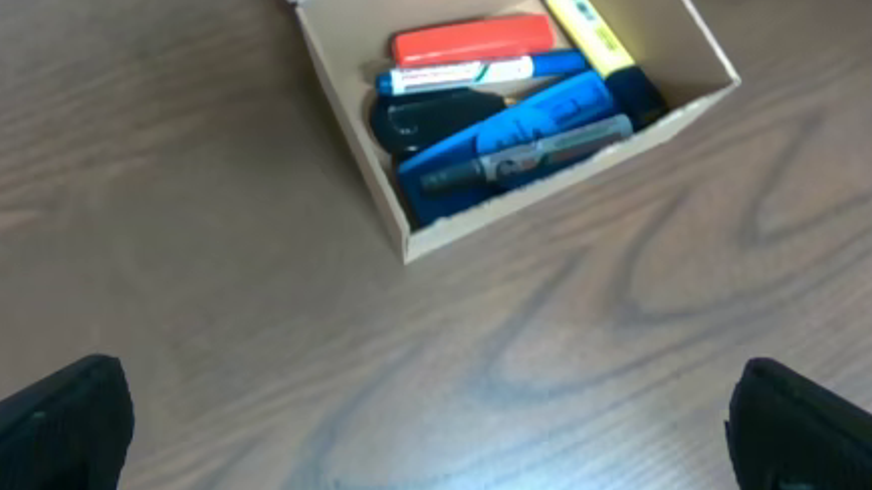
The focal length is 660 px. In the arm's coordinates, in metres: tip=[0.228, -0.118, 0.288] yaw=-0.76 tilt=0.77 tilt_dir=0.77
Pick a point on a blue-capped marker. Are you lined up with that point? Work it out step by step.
Blue-capped marker: pixel (426, 79)
Where the gripper would land if lowered vertically: (398, 377)
Offset right in the image ~ 0.013 m
Offset up in the image ~ 0.172 m
Image right, in the arm's axes = (cos(yaw), sin(yaw)) = (cos(-0.76), sin(-0.76)) = (0.725, -0.689)
Image up, in the arm's axes = (-sin(yaw), cos(yaw)) = (0.689, 0.725)
Move = offset right * image right + offset up * image up = 0.013 * (0.725, -0.689) + 0.172 * (0.689, 0.725) = (0.128, 0.116) m
Goal = tip + move = (0.228, -0.118) + (0.128, 0.116) = (0.356, -0.002) m
Length of the move = sqrt(0.128**2 + 0.116**2) = 0.173 m
Lined up (within 0.02 m)? 0.173 >= 0.02, so no
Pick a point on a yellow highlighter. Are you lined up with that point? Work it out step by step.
Yellow highlighter: pixel (569, 7)
Where the gripper would land if lowered vertically: (398, 377)
Offset right in the image ~ 0.106 m
Offset up in the image ~ 0.231 m
Image right, in the arm's axes = (cos(yaw), sin(yaw)) = (cos(-0.76), sin(-0.76)) = (0.725, -0.689)
Image up, in the arm's axes = (-sin(yaw), cos(yaw)) = (0.689, 0.725)
Move = offset right * image right + offset up * image up = 0.106 * (0.725, -0.689) + 0.231 * (0.689, 0.725) = (0.236, 0.094) m
Goal = tip + move = (0.228, -0.118) + (0.236, 0.094) = (0.464, -0.024) m
Length of the move = sqrt(0.236**2 + 0.094**2) = 0.254 m
Lined up (within 0.02 m)? 0.254 >= 0.02, so no
